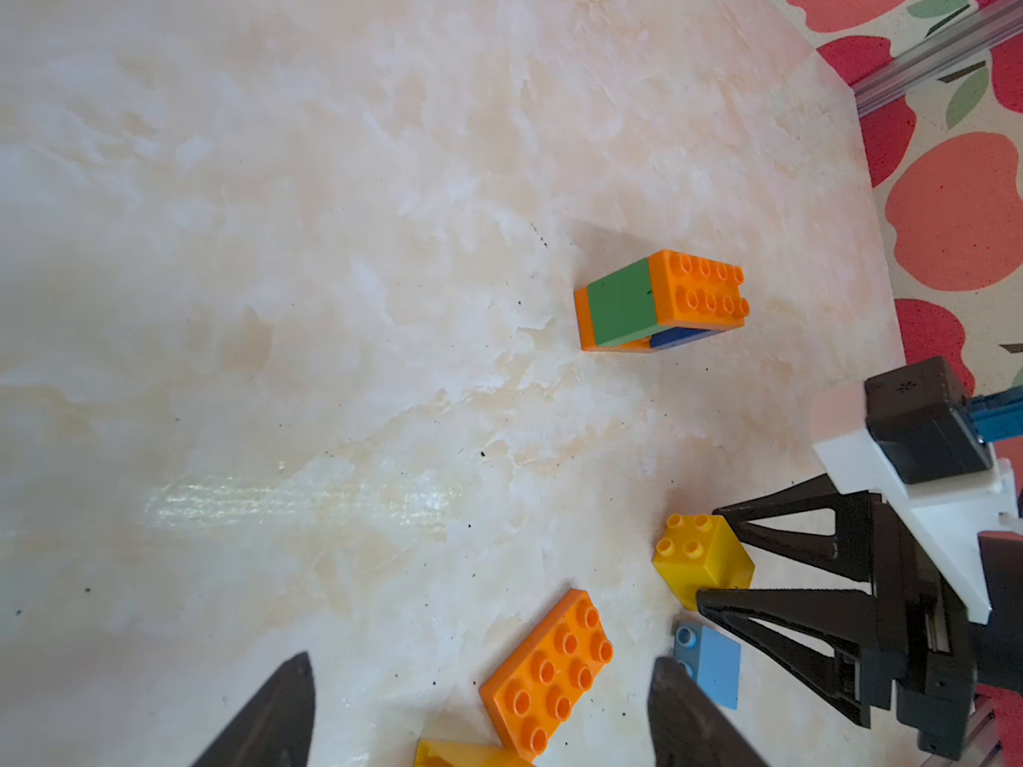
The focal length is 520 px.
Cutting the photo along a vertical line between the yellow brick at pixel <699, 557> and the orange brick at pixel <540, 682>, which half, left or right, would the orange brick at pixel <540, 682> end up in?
Left
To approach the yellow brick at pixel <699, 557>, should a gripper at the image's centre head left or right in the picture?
Right
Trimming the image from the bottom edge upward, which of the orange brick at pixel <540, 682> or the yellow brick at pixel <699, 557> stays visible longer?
The yellow brick
